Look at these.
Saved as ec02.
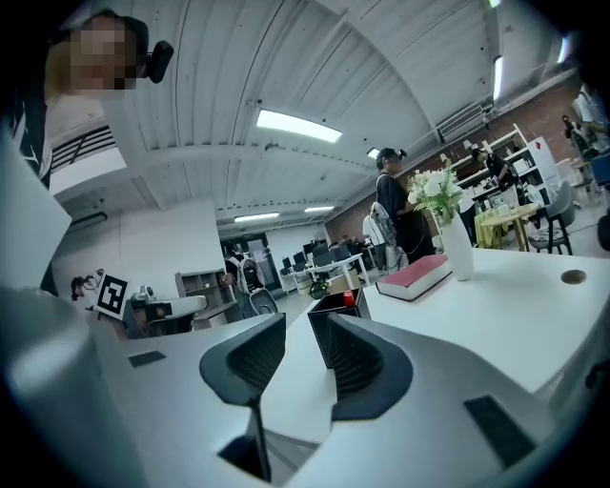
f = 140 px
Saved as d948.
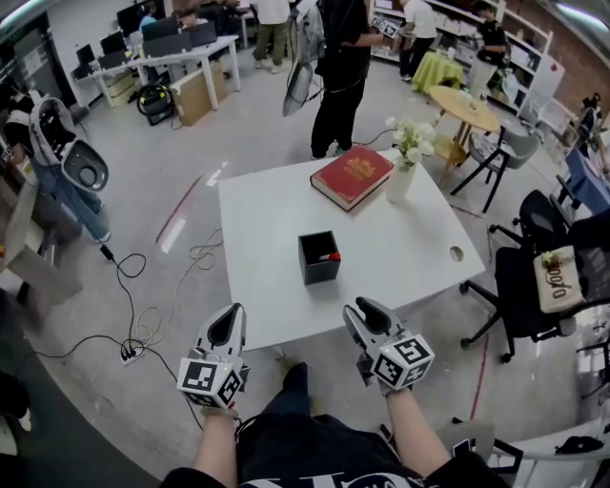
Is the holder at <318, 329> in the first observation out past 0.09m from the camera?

Yes

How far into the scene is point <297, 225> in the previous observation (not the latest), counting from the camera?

4.90m

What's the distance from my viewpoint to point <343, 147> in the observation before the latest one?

2.60m

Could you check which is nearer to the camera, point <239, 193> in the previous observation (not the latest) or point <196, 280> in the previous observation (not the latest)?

Point <196, 280> in the previous observation (not the latest)

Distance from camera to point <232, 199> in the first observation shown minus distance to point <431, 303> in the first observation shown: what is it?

2.82m

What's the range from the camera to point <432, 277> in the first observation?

0.34m

